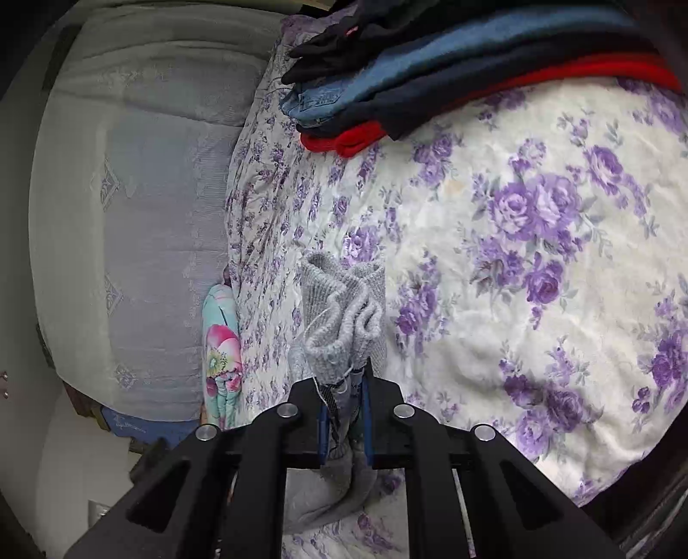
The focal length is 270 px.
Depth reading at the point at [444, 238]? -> 15.3 centimetres
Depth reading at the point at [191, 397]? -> 117.4 centimetres
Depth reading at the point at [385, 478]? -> 15.8 centimetres
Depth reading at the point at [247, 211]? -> 75.1 centimetres
